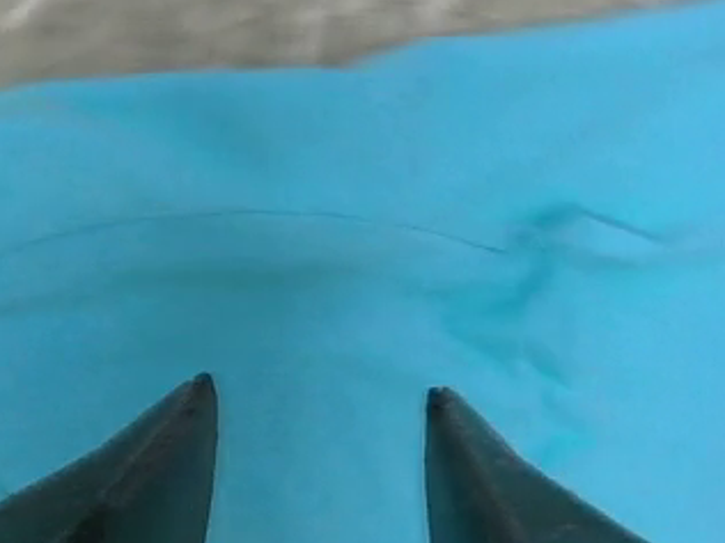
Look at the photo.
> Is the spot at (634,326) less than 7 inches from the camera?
No.
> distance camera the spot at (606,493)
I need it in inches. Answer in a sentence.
The estimated depth of the spot at (606,493) from the camera is 13.2 inches.
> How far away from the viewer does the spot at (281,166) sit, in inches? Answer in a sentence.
The depth of the spot at (281,166) is 10.4 inches.
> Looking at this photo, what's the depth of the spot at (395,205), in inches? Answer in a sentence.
Looking through the camera, the spot at (395,205) is about 11.1 inches away.
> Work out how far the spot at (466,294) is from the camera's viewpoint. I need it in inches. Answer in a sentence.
The spot at (466,294) lies at roughly 11.7 inches from the camera.
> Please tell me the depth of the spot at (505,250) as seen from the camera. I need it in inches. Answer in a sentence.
The estimated depth of the spot at (505,250) from the camera is 12.0 inches.
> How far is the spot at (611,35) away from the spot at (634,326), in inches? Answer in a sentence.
Measured point to point, the spot at (611,35) and the spot at (634,326) are 4.1 inches apart.
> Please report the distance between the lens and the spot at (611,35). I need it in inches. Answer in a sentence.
The range from the camera to the spot at (611,35) is 12.4 inches.
